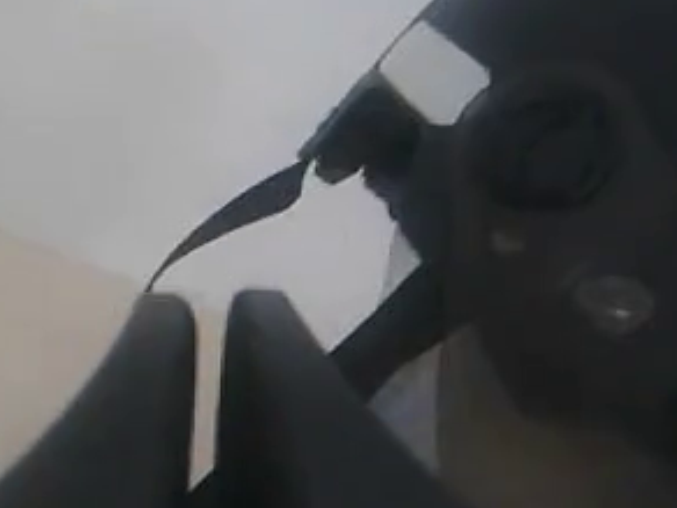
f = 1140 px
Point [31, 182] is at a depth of 72.2 centimetres.
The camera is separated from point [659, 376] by 23.4 centimetres.
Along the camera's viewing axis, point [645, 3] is 25.5 centimetres out.
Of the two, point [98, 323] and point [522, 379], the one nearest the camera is point [522, 379].
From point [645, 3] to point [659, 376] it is 8.1 centimetres.
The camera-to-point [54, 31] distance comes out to 66.7 centimetres.
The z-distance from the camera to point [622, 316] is 23.5 centimetres.
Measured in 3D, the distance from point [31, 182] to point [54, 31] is 10.7 centimetres.
